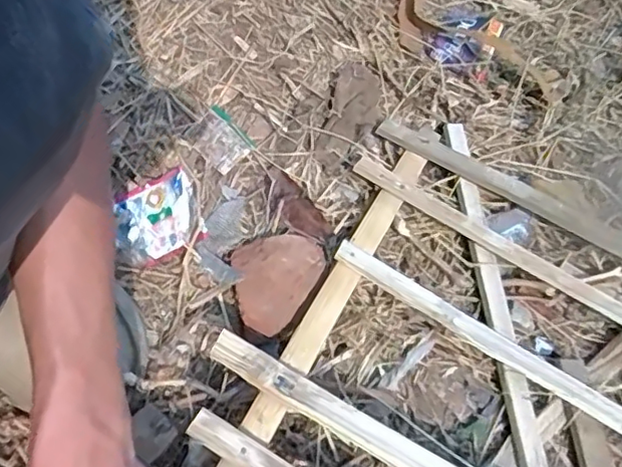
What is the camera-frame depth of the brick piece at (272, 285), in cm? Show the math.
Opposite edges: (272, 235), (271, 337)
True size parallel to the image plane: about 8.8 cm
Size in pixels = sqrt((272 - 271)^2 + (337 - 235)^2) = 102 px
Focal length: about 580 px
Depth = focal length * true size / size in pixels = 580 * 8.8 / 102 = 50.0 cm
